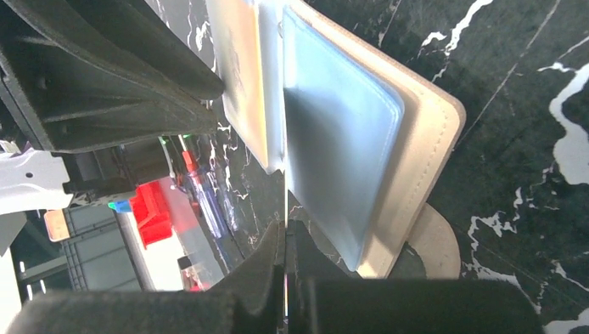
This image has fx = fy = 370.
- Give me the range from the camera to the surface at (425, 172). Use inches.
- 4.2 in.
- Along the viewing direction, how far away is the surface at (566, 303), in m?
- 0.089 m.
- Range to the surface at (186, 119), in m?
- 0.189 m.
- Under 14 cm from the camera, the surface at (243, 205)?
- No.
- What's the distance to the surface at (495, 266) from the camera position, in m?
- 0.104 m.
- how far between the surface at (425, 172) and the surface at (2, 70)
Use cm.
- 15.9 cm.
